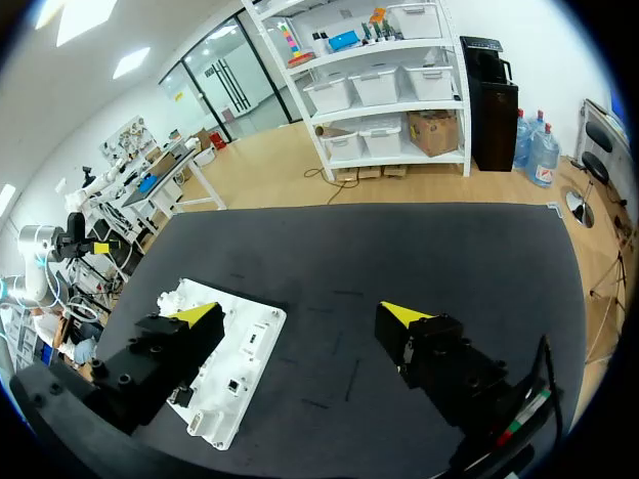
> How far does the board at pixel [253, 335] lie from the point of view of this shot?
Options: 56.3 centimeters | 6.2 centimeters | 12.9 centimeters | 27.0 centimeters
27.0 centimeters
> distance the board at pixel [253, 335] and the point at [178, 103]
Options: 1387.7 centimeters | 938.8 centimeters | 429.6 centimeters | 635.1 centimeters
429.6 centimeters
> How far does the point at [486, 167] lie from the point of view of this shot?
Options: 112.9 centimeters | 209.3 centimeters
112.9 centimeters
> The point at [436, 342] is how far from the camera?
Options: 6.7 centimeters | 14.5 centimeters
6.7 centimeters
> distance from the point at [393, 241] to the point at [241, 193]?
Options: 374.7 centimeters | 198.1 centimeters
198.1 centimeters
